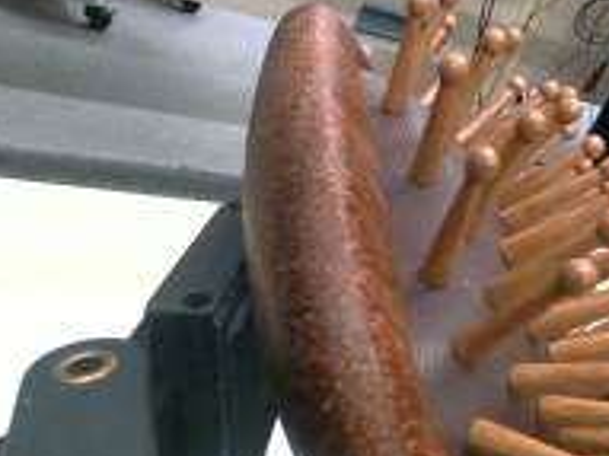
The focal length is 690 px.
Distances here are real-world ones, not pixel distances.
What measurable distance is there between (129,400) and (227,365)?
12mm

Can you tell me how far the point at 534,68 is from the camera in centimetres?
152.7

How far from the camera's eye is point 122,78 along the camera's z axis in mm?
1623

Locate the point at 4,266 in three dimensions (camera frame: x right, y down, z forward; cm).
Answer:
(-11.4, 1.4, 28.9)

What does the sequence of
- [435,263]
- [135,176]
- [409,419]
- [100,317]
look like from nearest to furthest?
[409,419]
[435,263]
[100,317]
[135,176]

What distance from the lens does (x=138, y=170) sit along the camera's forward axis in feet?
4.579

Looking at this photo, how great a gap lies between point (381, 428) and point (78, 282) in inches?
10.10

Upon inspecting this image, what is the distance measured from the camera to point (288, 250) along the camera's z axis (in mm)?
63

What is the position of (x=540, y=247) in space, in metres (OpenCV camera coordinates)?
(0.032, 0.003, 0.091)

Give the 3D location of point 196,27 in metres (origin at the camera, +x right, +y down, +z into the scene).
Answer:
(-0.291, -0.555, 1.943)

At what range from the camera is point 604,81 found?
1.559 m

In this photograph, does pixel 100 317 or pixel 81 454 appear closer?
pixel 81 454

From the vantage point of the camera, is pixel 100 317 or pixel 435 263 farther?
pixel 100 317

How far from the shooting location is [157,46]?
1789mm

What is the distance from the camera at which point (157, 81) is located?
165.9cm

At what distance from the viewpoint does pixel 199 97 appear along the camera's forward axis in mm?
1672

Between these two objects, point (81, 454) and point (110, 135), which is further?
point (110, 135)

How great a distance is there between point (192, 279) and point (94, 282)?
226 mm

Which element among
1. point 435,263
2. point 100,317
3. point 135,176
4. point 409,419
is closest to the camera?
point 409,419

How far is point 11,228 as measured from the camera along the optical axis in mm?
313

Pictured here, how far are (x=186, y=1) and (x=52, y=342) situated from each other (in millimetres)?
1859

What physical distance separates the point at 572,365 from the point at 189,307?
1.77 inches

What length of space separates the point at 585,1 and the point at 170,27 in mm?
1070
